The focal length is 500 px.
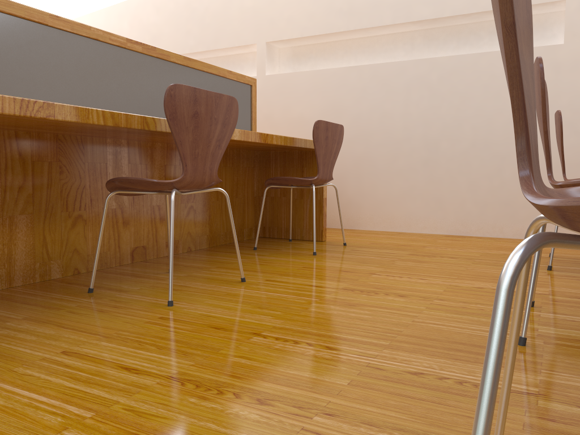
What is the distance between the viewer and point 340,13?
371 cm

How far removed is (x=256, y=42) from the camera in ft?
13.4

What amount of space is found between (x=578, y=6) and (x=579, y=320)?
7.87ft

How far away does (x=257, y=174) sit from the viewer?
322 centimetres

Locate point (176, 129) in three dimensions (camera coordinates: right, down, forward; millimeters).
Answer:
(-355, -275, 1571)

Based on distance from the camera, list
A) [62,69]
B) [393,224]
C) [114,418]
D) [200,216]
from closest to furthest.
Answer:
[114,418]
[62,69]
[200,216]
[393,224]

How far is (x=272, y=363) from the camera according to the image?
3.56 feet

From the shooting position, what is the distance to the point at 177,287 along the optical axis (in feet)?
5.95

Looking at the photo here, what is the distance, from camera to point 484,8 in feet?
10.7

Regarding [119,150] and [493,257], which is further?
[493,257]

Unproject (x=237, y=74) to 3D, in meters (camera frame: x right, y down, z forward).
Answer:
(-0.32, -0.86, 3.04)

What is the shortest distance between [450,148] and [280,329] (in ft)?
8.17

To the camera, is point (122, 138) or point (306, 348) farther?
point (122, 138)

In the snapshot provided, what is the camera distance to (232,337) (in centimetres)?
126

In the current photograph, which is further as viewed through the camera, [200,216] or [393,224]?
[393,224]

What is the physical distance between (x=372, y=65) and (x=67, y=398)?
323 centimetres

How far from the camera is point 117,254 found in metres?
2.22

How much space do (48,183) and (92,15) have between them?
12.1ft

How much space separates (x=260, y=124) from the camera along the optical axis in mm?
4108

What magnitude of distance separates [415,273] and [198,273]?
2.94 feet

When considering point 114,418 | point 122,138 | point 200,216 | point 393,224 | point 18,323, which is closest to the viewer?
point 114,418

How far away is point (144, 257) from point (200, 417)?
5.33 ft

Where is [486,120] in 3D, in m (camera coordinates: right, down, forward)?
(1.29, -0.64, 3.29)
